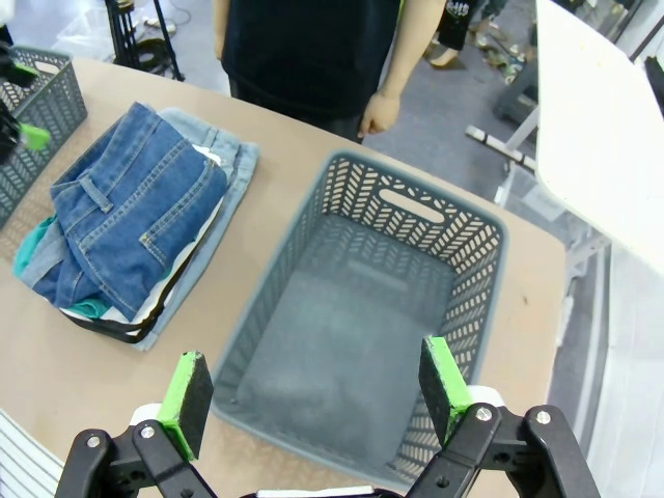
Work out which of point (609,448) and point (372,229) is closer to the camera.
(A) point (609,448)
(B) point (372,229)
B
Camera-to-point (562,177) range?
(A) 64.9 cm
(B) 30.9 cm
A
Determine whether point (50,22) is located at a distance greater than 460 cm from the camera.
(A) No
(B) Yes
A
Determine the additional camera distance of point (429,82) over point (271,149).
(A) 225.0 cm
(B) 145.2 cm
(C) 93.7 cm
B
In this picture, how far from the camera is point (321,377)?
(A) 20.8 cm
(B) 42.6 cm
B
